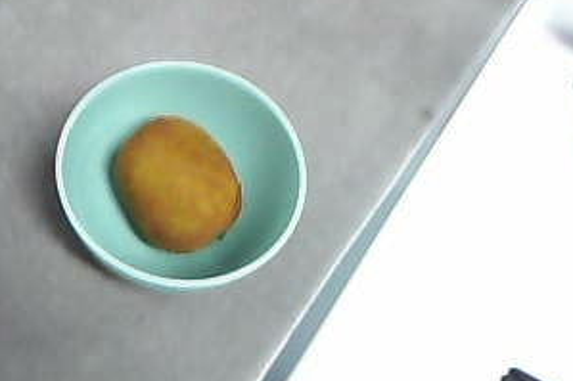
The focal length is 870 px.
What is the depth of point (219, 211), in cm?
42.2
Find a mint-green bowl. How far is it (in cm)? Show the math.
Pixel: (200, 92)
Edge pixels: (56, 176), (305, 176)
Apparent size = 305 - 56 = 249 px
Actual size: about 12.0 cm
Depth = focal length * actual size / apparent size = 870 * 12.0 / 249 = 41.9 cm
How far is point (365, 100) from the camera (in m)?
0.502
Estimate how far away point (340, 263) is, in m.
0.461
